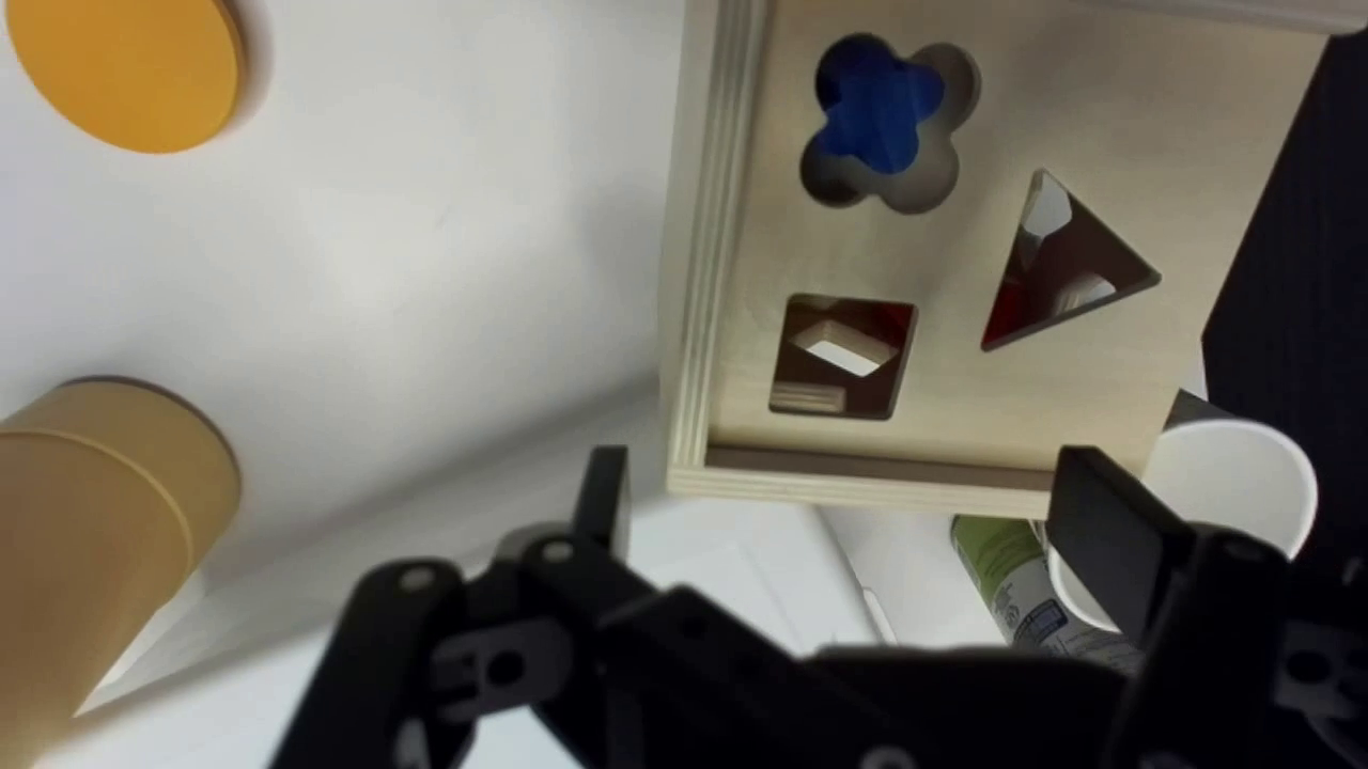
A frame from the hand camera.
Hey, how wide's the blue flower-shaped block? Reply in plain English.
The blue flower-shaped block measures 2.4 centimetres across.
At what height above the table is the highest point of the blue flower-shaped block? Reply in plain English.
The top of the blue flower-shaped block is 13.4 centimetres above the table.
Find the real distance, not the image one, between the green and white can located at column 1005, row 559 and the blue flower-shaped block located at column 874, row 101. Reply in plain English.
The blue flower-shaped block located at column 874, row 101 lies at a distance from the green and white can located at column 1005, row 559 of about 24.2 centimetres.
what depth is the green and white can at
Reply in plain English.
The depth of the green and white can is 34.6 centimetres.
